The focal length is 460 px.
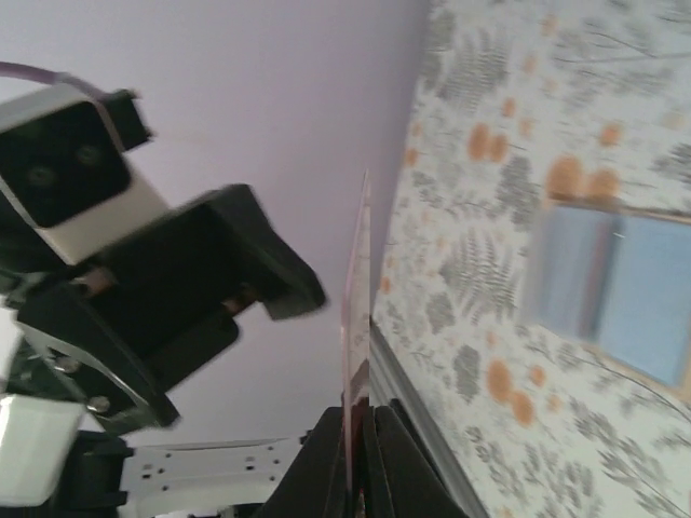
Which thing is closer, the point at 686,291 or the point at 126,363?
the point at 126,363

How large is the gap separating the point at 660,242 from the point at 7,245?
1.218ft

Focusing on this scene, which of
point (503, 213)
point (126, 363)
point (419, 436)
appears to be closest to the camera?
point (126, 363)

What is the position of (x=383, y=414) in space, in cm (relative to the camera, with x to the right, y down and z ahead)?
(0.7, 2.9, 8.5)

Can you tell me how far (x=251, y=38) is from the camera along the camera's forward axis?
0.633 metres

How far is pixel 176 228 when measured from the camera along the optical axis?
0.204 metres

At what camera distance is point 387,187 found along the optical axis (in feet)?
2.501

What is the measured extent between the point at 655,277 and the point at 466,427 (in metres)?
0.272

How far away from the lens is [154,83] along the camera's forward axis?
627 mm

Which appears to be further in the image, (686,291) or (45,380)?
(45,380)

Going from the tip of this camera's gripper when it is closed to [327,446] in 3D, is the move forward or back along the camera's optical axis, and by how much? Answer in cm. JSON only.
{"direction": "back", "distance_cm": 2.3}

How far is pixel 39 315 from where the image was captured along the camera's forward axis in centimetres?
16.7

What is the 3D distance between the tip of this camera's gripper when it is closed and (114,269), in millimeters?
141

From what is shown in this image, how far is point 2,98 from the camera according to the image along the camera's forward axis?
0.589 m

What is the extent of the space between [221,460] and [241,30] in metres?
0.540

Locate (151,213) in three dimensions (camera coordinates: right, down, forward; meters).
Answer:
(-0.087, -0.021, 0.211)

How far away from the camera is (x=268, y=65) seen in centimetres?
65.0

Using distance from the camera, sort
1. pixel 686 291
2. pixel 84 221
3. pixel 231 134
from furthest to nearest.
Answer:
pixel 231 134 → pixel 686 291 → pixel 84 221

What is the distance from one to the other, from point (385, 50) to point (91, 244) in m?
0.591

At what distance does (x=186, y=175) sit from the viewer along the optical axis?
2.236 feet

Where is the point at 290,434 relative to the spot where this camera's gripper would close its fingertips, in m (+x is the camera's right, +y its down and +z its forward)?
(-0.112, 0.315, 0.828)

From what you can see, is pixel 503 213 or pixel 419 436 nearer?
pixel 503 213

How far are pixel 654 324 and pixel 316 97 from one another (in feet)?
1.768

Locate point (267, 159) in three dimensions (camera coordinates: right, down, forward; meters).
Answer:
(-0.117, -0.150, 0.702)

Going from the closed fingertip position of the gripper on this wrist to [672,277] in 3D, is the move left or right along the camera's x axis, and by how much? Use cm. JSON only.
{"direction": "right", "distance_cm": 19.6}

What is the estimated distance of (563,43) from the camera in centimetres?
38.1

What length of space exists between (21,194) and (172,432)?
782mm
